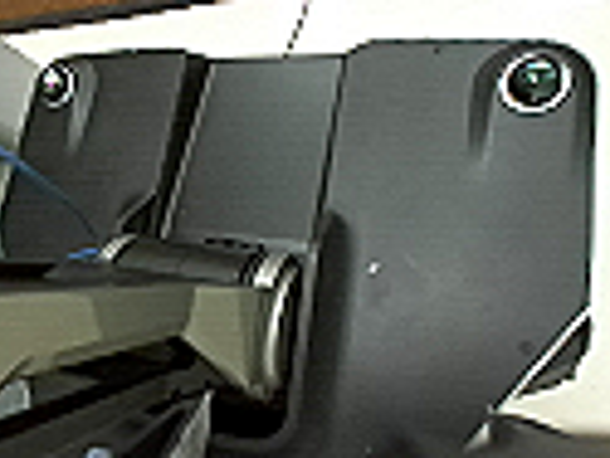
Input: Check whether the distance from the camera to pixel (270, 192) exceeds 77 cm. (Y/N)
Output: N
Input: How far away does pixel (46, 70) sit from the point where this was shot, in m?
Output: 0.536 m
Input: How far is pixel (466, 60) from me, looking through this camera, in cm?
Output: 43.3 cm
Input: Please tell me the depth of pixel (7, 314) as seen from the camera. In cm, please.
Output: 14.4 cm
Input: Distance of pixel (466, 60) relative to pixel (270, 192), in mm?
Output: 231 mm
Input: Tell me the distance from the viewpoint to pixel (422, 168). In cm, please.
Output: 42.1 cm
